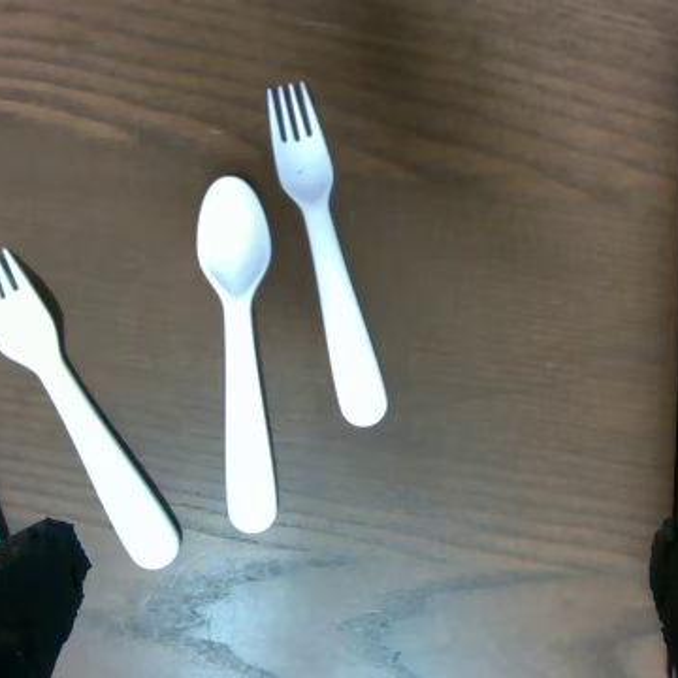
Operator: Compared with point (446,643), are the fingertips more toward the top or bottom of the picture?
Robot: top
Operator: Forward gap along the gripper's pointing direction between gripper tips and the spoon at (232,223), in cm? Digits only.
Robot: 20
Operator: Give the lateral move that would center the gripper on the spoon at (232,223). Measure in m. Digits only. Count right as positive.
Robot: -0.06
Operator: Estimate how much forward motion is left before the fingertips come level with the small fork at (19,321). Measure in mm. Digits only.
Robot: 175
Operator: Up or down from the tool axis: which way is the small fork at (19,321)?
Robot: down
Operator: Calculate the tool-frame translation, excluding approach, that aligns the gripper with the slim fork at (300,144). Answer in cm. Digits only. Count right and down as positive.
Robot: (-3, -3)
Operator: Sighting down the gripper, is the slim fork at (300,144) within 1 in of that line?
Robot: no
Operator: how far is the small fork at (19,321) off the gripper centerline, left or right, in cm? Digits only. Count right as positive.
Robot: -15
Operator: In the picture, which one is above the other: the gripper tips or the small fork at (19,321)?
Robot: the small fork at (19,321)
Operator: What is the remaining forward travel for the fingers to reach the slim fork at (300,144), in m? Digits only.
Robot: 0.23
